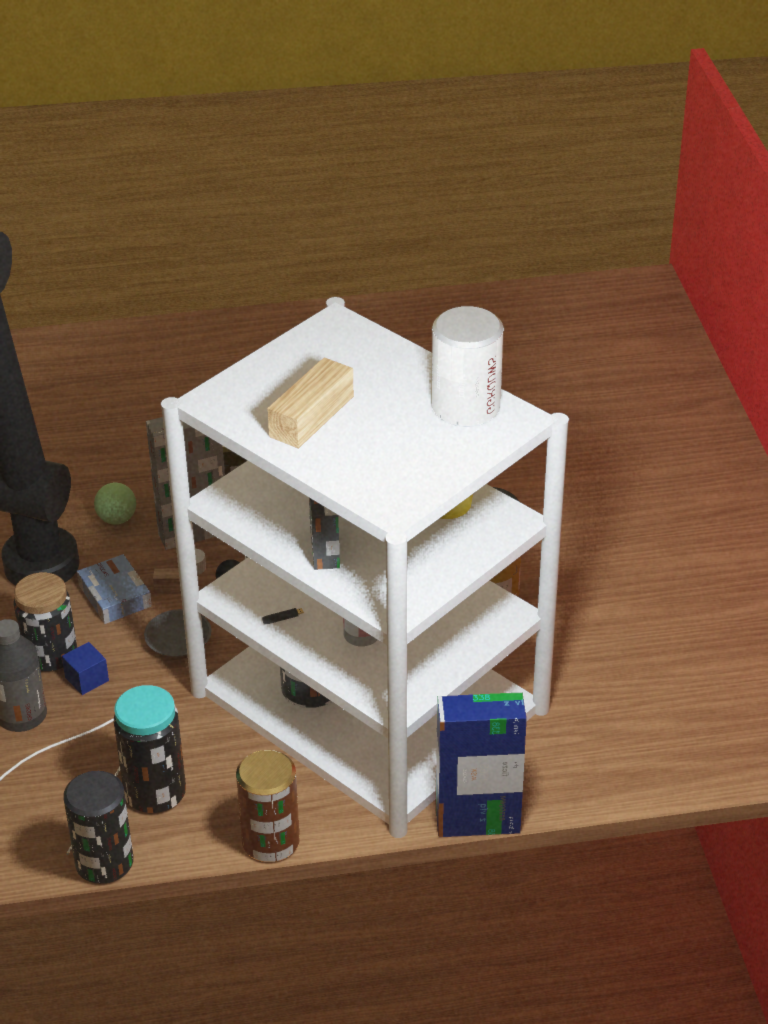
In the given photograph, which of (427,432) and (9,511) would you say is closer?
(427,432)

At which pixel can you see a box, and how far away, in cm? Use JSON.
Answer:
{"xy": [480, 764], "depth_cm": 215.8}

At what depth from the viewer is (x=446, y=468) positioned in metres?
2.034

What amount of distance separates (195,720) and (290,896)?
0.982 meters

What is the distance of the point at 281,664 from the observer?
2.239 m

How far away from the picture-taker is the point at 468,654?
223.3 cm

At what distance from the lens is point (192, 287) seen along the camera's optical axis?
15.293 feet

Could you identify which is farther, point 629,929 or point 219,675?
point 629,929

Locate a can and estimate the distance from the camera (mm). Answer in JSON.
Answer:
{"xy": [98, 826], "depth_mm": 2121}

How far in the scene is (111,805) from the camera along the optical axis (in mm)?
2117

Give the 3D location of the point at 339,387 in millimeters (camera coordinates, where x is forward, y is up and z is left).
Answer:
(2092, 133, 48)

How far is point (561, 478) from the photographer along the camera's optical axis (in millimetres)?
2139

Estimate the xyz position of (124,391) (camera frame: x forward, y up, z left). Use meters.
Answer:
(2.886, 0.178, 0.383)

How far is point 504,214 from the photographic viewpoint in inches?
192.78

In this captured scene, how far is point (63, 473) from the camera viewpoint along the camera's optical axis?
249.7 centimetres

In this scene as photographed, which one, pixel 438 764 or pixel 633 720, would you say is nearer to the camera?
pixel 438 764

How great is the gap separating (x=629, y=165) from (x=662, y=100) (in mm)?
364

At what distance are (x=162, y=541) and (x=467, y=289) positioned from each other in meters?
0.739

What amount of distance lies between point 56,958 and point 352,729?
3.551 feet
